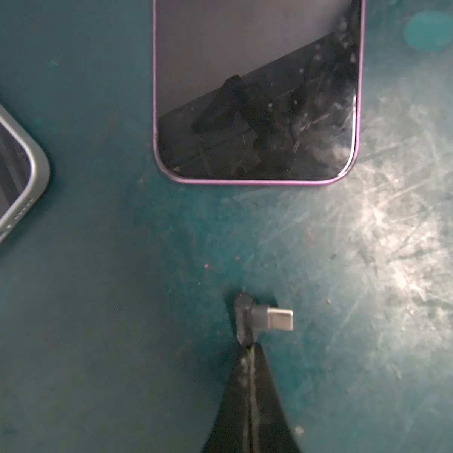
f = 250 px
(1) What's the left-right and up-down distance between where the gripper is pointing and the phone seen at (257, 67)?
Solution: right by 3 mm; up by 92 mm
